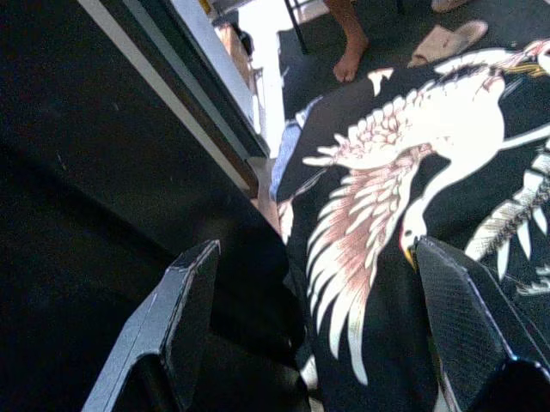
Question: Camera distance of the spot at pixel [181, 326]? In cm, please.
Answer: That's 7.9 cm.

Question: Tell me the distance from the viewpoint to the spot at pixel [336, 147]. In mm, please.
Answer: That's 261 mm.

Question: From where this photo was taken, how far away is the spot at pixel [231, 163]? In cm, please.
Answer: The depth is 92.1 cm.

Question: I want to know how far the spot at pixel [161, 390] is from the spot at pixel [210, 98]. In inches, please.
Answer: Close to 35.7 in.

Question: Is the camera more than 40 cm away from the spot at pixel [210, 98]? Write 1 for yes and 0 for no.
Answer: 1

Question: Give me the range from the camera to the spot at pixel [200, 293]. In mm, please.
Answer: 94 mm from the camera.

